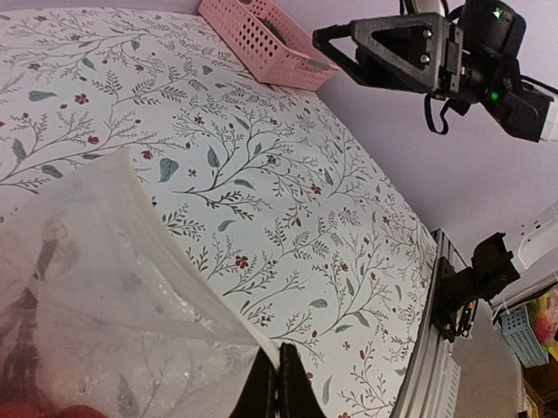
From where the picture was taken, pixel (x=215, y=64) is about 17.6 inches away.
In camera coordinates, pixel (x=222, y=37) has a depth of 20.3 inches.
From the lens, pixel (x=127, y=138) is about 10.4 inches away.
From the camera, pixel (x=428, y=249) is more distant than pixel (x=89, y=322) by 14.8 inches.
